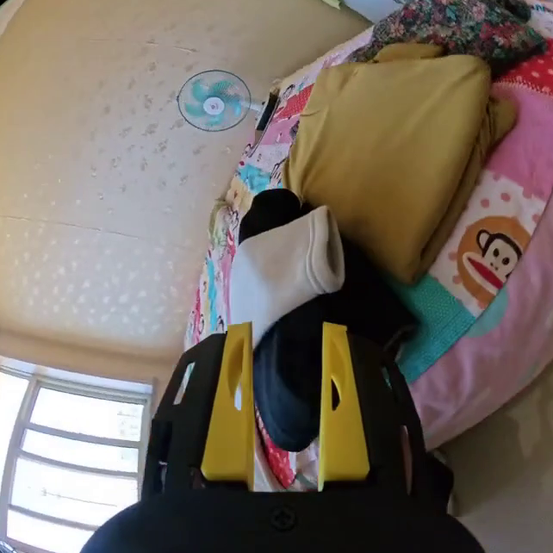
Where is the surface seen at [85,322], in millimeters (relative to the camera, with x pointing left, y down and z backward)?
(1845, 345, -1876)

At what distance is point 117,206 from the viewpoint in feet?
4.963

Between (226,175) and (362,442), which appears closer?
(362,442)

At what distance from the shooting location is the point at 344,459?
52 millimetres

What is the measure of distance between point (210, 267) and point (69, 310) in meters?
1.542

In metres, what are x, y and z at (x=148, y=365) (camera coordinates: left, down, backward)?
(1.339, 0.863, -2.167)

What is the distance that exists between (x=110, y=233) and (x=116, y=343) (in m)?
1.162

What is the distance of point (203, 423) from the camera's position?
0.205ft

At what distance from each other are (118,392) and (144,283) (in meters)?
1.206

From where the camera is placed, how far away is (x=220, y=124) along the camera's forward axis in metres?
1.248

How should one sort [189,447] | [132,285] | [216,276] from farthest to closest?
[132,285]
[216,276]
[189,447]

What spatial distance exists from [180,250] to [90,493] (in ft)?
7.156

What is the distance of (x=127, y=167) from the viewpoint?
1409 millimetres

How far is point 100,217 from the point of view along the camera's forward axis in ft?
4.961

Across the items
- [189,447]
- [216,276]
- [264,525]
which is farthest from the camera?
[216,276]

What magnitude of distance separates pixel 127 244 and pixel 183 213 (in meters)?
0.511

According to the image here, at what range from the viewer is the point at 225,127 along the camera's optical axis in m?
1.270

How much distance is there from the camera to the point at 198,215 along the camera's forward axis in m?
1.691

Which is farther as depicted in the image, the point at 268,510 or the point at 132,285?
the point at 132,285

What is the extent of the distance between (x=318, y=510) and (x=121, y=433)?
2.591m

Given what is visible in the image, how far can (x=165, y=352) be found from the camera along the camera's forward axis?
2.269 m

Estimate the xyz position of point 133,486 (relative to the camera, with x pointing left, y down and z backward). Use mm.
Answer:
(1256, 1681, -1297)

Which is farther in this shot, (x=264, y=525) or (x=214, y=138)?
(x=214, y=138)
